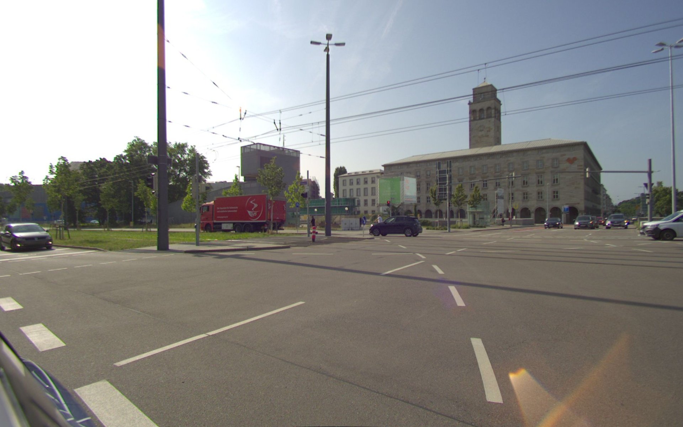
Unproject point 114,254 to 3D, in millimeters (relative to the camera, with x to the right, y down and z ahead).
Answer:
(-9706, 1808, 15494)

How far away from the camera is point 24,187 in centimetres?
3162

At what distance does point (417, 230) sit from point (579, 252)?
13264 millimetres

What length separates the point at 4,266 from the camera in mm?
12724

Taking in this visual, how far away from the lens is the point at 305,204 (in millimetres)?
45407

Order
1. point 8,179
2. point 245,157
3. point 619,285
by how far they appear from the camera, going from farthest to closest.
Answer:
point 245,157, point 8,179, point 619,285

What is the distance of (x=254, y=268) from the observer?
10.0 meters

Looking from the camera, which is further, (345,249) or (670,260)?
(345,249)

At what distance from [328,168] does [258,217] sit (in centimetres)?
963

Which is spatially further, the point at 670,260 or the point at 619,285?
the point at 670,260

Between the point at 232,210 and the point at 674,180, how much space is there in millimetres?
36673

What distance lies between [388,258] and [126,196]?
78.8 m

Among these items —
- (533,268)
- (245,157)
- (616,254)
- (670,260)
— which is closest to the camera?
(533,268)

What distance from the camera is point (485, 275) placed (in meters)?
8.31

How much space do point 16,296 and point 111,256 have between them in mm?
7777

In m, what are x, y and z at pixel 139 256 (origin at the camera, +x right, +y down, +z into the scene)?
(-8.10, 1.75, 14.64)

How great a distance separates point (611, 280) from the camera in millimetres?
7537

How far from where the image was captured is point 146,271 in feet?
33.4

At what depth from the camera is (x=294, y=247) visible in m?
16.9

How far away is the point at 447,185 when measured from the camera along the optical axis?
39370 mm

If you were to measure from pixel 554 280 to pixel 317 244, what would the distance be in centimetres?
1223

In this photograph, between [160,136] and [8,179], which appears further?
[8,179]

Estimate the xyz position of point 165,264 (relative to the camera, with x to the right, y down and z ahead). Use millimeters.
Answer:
(-5453, 1635, 11338)
